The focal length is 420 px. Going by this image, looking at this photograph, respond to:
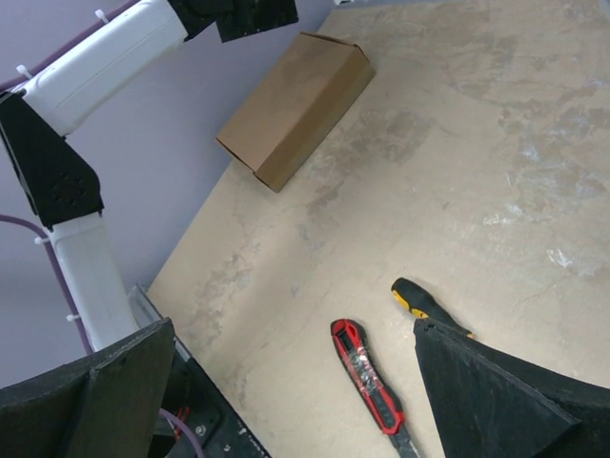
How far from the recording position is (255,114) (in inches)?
29.13

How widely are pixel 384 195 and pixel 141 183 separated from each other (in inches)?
18.20

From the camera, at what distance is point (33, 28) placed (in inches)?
23.46

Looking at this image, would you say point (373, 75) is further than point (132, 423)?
Yes

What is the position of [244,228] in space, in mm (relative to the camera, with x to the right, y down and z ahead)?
(-105, -1, 718)

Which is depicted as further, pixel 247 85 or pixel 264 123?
pixel 247 85

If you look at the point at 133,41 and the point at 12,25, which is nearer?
the point at 133,41

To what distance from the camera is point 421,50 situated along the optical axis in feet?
2.127

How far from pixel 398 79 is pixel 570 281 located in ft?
1.309

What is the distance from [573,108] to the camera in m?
0.462

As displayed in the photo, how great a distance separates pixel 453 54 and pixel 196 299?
1.834ft

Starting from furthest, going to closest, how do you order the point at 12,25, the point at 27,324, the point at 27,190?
the point at 27,324 → the point at 12,25 → the point at 27,190

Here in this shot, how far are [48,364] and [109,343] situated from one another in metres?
0.391

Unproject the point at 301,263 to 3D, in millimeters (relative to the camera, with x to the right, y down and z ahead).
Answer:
(-5, 51, 603)

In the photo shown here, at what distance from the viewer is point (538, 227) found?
0.428 meters

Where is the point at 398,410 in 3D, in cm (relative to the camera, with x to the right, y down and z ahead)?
(9.5, 18.4, 41.6)

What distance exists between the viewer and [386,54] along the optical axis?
69.4 cm

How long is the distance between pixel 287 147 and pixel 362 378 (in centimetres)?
37.8

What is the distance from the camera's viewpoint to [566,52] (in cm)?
49.8

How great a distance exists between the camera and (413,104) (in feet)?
1.996

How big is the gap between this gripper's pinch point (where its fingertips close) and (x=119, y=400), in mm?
72

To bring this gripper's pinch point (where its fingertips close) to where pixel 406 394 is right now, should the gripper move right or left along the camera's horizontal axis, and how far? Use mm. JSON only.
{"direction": "right", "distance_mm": 110}

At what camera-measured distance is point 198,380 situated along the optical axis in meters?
0.609

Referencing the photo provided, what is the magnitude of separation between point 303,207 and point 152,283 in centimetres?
36.8

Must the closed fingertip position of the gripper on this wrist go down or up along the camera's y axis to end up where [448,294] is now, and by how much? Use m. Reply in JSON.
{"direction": "down", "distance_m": 0.044}

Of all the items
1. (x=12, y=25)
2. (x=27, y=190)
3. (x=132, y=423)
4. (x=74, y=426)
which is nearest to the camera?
(x=74, y=426)

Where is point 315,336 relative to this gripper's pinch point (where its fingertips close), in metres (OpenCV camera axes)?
(0.018, 0.110, 0.384)
